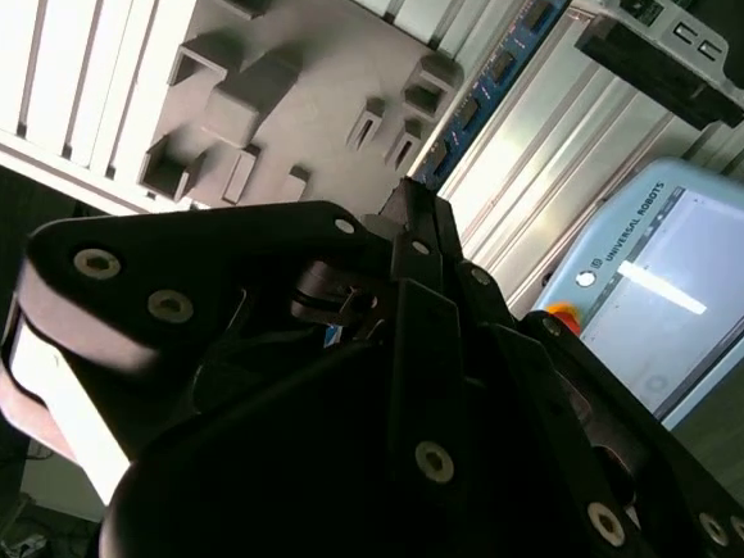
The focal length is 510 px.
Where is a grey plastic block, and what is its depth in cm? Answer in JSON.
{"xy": [212, 50], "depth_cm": 37.9}
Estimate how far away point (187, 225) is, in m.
0.093
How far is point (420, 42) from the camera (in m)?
0.390
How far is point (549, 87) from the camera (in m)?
0.407
